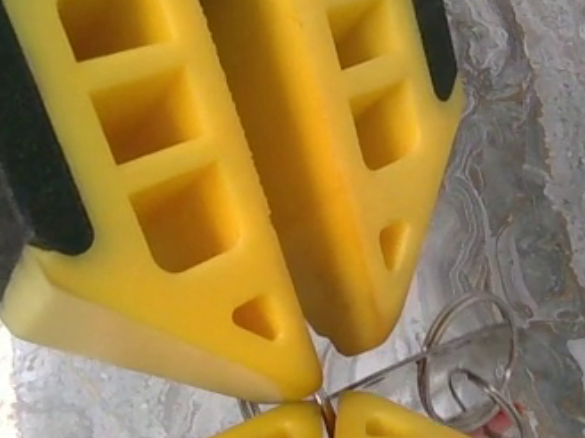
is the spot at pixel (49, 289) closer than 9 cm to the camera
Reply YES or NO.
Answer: YES.
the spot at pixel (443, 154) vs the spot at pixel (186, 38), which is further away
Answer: spot at pixel (443, 154)
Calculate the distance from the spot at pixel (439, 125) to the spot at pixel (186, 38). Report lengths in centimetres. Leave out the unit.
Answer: 4.0
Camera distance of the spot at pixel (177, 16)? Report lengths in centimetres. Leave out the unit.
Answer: 7.3
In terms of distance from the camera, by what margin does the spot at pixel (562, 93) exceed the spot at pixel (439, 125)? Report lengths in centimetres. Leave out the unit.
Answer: 25.0
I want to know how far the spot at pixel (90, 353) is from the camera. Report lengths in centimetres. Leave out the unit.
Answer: 8.1
